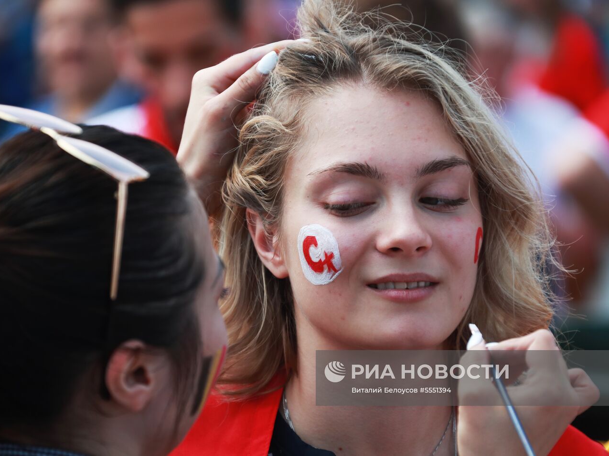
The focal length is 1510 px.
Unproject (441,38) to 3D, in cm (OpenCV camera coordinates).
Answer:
(51, -70, 563)

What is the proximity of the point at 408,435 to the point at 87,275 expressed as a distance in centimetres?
153

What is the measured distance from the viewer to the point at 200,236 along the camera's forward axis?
296 cm

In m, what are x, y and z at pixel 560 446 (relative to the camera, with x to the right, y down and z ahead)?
(0.65, 0.55, 3.81)

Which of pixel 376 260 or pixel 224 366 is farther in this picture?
pixel 224 366

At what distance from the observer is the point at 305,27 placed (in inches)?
175

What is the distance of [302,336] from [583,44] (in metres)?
5.72

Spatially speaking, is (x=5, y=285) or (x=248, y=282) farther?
(x=248, y=282)

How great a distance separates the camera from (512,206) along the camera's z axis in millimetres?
4191

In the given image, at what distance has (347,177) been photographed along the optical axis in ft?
12.0

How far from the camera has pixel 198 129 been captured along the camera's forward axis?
435 cm

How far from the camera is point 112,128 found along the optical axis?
300cm

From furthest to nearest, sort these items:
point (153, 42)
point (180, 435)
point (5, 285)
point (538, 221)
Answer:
point (153, 42)
point (538, 221)
point (180, 435)
point (5, 285)

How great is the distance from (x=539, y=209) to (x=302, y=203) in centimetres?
88

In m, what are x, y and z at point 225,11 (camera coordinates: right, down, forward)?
(-0.38, -1.05, 7.33)

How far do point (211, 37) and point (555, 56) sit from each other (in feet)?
9.71

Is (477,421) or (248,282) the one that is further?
(248,282)

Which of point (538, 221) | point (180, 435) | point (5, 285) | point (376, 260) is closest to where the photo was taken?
point (5, 285)

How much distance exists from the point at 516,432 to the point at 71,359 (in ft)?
3.56

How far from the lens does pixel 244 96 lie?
4.27m

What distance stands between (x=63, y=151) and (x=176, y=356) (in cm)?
46

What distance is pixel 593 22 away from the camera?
9.82 m

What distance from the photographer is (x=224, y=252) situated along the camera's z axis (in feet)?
14.8
